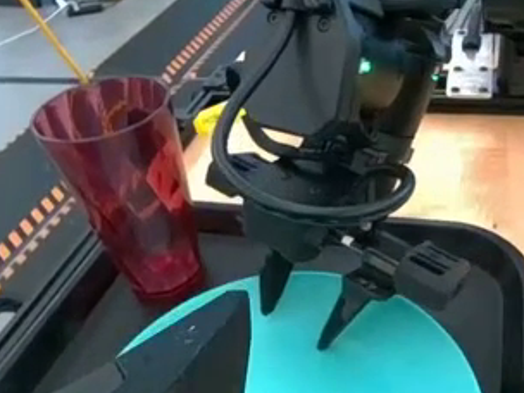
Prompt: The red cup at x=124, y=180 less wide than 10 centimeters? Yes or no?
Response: yes

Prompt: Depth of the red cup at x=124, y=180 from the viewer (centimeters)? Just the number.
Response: 36.6

